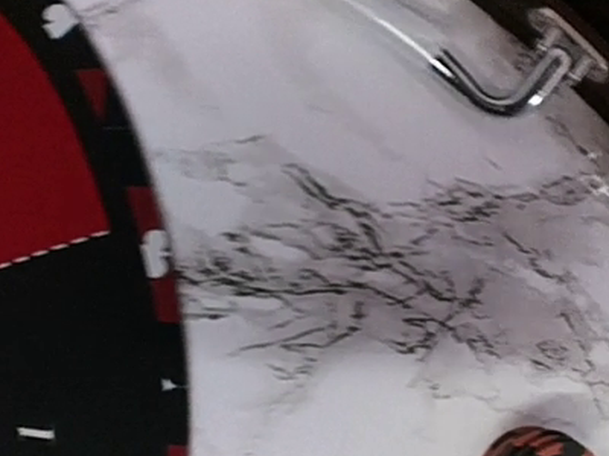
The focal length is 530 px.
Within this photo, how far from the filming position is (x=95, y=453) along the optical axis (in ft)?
0.511

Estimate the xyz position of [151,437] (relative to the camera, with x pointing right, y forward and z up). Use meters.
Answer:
(-0.050, 0.158, -0.069)

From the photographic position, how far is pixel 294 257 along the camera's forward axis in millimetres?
171

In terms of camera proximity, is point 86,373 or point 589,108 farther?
point 589,108

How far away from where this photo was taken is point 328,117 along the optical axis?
6.98 inches

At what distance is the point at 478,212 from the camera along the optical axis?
0.179 m

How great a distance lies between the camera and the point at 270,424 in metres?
0.165

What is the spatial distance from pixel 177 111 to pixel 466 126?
0.333 ft

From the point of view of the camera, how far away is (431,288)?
17.4 cm

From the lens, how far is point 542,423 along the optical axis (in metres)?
0.173

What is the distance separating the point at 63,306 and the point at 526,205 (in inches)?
6.51

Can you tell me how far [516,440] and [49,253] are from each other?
0.564ft

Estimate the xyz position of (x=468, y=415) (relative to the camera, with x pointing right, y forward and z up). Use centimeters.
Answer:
(5.8, 17.1, -6.5)

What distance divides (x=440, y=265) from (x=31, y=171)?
0.474 feet

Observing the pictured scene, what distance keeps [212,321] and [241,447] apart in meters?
0.044

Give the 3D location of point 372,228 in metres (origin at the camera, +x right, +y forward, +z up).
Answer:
(0.023, 0.175, 0.000)

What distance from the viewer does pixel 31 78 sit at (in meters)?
0.167

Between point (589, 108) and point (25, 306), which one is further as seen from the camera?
point (589, 108)

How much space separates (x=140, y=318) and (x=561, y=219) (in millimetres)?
154

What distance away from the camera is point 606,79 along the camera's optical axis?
16.4cm
